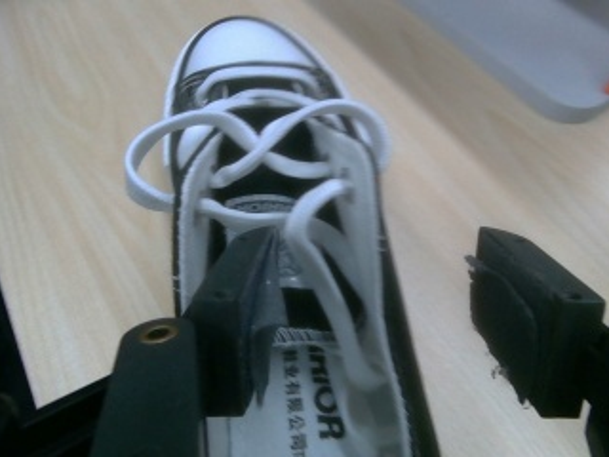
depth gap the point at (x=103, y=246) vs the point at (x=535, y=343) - 13 centimeters
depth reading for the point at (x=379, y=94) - 24 centimeters
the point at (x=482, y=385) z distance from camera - 16 centimeters
